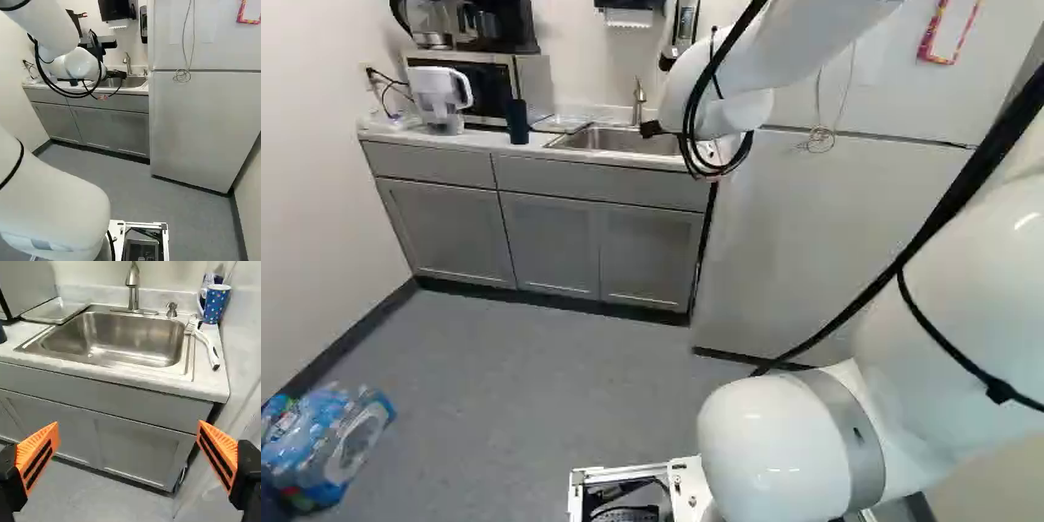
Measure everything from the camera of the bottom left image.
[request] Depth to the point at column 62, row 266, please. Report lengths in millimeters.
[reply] 917 millimetres.
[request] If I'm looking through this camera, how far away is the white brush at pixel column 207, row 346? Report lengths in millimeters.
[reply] 609 millimetres.
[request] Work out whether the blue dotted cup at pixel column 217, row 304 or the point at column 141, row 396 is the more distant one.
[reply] The blue dotted cup at pixel column 217, row 304.
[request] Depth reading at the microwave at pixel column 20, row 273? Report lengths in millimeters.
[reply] 752 millimetres.
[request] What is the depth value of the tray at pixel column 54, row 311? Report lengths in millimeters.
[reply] 884 millimetres.
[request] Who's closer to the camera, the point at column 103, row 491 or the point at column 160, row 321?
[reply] The point at column 160, row 321.
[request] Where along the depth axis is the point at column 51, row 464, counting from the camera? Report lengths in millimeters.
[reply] 1117 millimetres.
